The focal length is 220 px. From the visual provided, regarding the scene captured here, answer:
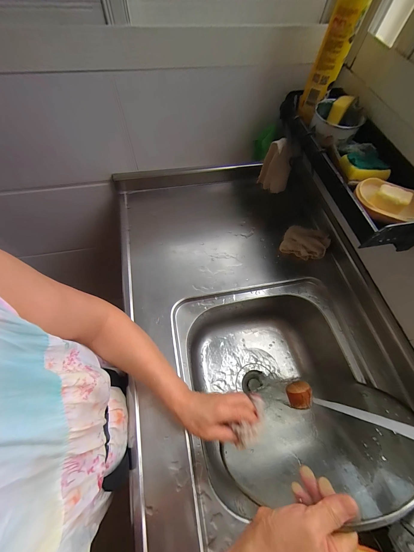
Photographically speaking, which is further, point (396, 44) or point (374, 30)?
point (374, 30)

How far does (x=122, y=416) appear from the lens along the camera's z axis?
1.275 feet

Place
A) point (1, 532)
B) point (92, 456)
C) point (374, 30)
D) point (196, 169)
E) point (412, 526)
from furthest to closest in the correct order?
point (196, 169) → point (374, 30) → point (412, 526) → point (92, 456) → point (1, 532)

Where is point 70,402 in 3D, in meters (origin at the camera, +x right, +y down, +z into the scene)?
(-0.143, 0.132, 0.229)

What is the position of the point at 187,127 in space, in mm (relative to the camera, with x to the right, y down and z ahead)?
(-82, -629, 928)

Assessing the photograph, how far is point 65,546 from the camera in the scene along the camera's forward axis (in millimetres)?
199

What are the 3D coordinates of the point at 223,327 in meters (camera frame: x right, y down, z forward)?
(0.052, 0.161, 0.685)

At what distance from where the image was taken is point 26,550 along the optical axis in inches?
6.47

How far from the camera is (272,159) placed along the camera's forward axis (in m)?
0.560

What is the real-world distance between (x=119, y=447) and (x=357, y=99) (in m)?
0.814

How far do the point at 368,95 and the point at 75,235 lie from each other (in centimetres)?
98.9

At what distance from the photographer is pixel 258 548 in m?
0.230

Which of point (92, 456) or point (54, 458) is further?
point (92, 456)

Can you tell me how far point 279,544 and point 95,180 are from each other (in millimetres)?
867

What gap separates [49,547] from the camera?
0.183 meters

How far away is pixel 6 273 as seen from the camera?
0.203 meters

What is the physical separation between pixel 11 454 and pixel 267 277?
0.534m

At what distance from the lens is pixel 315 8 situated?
593mm

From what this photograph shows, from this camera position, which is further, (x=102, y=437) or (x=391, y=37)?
(x=391, y=37)

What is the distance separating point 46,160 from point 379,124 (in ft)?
3.430

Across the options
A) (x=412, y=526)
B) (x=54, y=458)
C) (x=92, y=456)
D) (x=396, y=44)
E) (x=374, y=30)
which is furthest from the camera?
(x=374, y=30)

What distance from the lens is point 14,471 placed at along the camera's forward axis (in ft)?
0.534

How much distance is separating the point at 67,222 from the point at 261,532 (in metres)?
0.962
